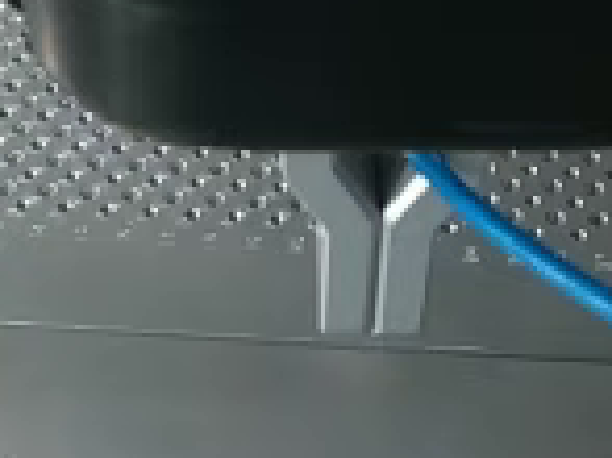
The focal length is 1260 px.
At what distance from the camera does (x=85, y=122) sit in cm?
63.3

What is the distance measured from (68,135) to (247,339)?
15.3 centimetres

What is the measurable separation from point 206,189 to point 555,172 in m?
0.17

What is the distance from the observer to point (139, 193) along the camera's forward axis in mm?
595

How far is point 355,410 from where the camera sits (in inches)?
20.46

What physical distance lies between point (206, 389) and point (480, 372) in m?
0.12

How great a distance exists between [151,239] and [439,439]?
16.2cm

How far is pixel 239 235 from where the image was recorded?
58.0 centimetres

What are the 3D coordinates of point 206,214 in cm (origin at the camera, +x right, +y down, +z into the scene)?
(-4.7, -0.7, 58.9)

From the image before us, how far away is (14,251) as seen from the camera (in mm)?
569

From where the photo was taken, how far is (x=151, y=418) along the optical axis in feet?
1.69

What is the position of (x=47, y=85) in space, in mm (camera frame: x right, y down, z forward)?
(-132, -73, 644)

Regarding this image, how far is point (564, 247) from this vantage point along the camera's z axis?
22.89 inches

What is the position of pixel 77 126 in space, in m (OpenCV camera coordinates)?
(-0.113, -0.050, 0.624)

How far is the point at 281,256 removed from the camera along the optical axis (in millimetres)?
573

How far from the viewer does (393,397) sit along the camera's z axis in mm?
524

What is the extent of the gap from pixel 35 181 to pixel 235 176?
0.10 m

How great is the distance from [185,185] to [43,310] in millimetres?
95
